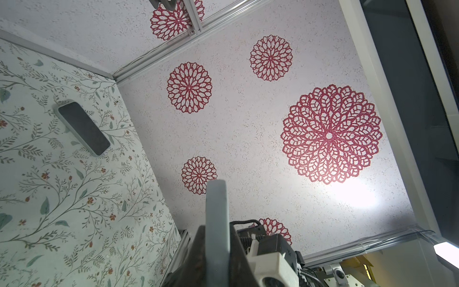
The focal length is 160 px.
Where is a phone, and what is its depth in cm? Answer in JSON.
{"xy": [70, 113], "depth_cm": 42.3}
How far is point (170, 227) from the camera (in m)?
0.670
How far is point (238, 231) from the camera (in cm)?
31.4
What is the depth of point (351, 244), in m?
0.701
